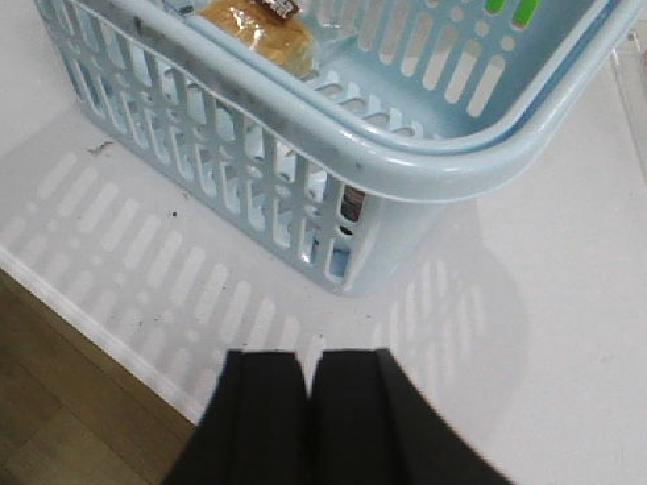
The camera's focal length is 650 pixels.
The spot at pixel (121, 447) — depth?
It's about 114.5 centimeters away.
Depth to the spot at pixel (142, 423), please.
Approximately 116.9 centimeters.
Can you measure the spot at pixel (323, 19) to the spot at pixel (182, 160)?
It's about 16.7 centimeters.
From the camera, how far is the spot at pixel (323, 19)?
48.3 centimeters, roughly.
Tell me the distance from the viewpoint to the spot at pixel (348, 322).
The camera is 40.1 centimeters from the spot at pixel (348, 322).
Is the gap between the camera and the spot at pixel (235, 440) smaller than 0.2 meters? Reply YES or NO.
YES
